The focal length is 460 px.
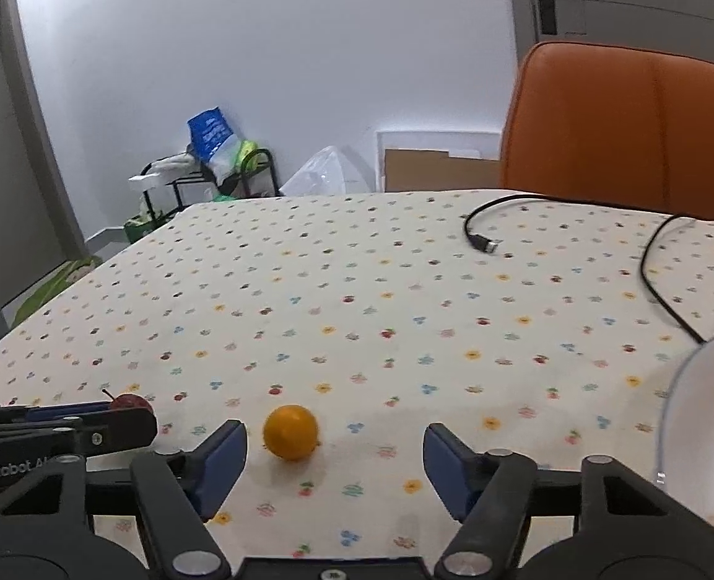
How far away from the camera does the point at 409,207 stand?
42.9cm

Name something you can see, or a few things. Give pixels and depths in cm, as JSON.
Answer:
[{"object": "orange fruit", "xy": [290, 430], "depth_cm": 18.7}]

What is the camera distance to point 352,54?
59.99 inches

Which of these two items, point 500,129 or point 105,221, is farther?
point 105,221

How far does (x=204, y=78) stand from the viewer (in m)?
1.769

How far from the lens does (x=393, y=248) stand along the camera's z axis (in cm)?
36.3

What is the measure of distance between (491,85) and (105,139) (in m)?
1.954

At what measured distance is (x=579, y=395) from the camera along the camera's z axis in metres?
0.202

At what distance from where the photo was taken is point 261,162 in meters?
1.814

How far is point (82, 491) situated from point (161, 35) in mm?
2190

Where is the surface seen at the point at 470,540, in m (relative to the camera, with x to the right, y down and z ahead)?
(0.018, 0.038, 0.061)

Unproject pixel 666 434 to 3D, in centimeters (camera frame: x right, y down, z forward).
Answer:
(11.0, 4.8, 13.1)

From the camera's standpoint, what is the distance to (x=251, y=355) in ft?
0.878

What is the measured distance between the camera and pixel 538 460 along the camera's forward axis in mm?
175

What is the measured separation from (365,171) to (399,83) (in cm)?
37.6

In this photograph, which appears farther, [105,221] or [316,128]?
[105,221]

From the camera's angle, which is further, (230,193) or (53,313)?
(230,193)

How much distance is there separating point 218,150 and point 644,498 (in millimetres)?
1866
